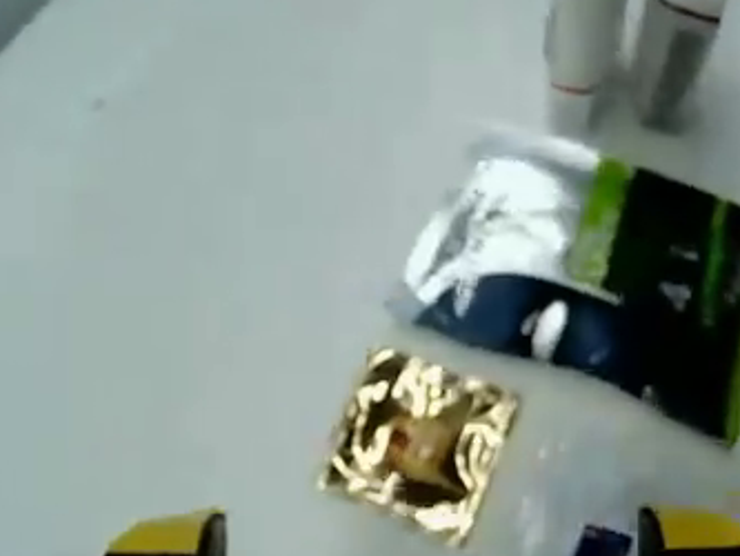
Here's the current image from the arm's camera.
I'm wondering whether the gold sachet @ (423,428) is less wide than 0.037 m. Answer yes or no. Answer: No
